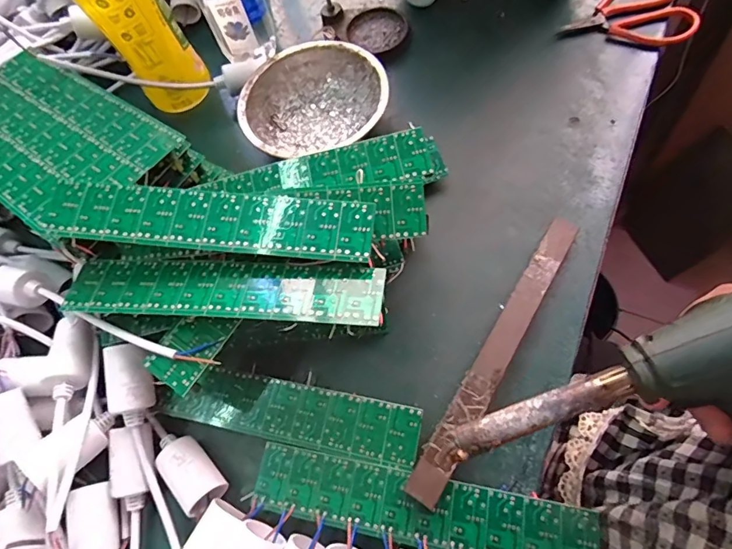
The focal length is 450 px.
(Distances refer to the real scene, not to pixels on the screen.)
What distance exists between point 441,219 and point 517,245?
0.063m

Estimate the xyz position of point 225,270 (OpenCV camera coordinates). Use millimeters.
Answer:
(-87, -3, 277)

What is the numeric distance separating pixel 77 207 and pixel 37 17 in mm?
297

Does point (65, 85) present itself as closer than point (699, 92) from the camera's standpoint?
Yes

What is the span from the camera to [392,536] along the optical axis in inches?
10.41

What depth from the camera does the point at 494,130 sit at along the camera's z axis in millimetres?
394

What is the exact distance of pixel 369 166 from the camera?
304 millimetres

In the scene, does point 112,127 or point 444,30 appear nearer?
point 112,127

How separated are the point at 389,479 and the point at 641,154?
4.539 feet

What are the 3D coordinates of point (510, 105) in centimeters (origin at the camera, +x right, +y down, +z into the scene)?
(13.1, -15.3, 40.3)

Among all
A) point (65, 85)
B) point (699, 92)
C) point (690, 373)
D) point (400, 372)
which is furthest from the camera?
point (699, 92)

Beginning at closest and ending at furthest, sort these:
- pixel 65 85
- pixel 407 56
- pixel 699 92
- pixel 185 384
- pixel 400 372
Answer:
pixel 185 384, pixel 400 372, pixel 65 85, pixel 407 56, pixel 699 92

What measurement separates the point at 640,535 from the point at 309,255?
0.832ft

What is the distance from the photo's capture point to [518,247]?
1.128 feet

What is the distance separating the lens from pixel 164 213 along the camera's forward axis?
0.276 metres

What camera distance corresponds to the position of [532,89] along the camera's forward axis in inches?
15.87

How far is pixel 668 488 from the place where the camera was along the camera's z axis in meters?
0.287

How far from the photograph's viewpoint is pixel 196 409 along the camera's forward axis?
1.008ft

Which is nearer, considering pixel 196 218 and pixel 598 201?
pixel 196 218

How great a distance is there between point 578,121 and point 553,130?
21 millimetres

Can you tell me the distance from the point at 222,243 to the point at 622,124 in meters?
0.334

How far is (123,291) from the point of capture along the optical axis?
282 mm

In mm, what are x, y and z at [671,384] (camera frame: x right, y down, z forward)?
(128, 46, 188)
